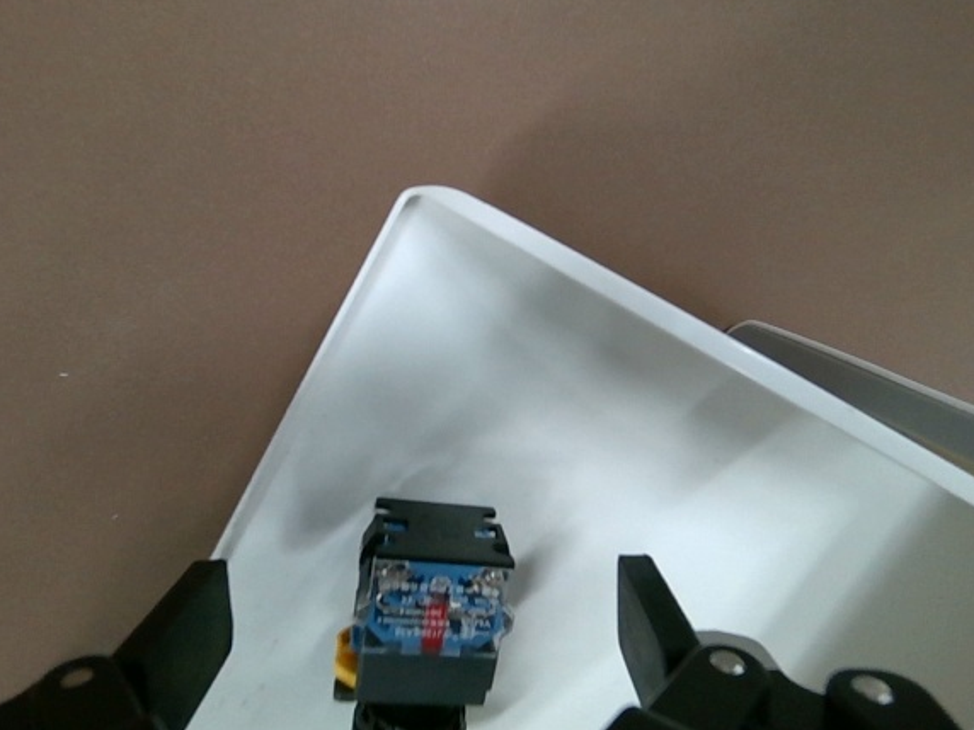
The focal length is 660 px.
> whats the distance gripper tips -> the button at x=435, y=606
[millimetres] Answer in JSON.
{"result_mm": 13}
